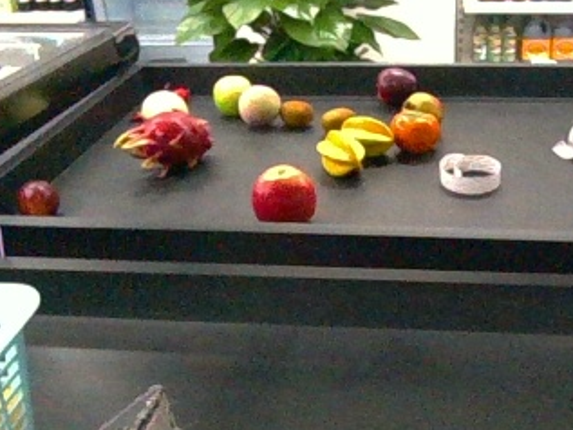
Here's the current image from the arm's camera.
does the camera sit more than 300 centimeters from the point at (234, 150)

no

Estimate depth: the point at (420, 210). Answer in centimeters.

107.7 centimeters

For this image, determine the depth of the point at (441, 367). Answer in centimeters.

76.1 centimeters

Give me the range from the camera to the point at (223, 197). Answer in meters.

1.175 meters

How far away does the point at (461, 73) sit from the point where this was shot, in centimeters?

149.5 centimeters

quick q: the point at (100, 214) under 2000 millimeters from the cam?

yes

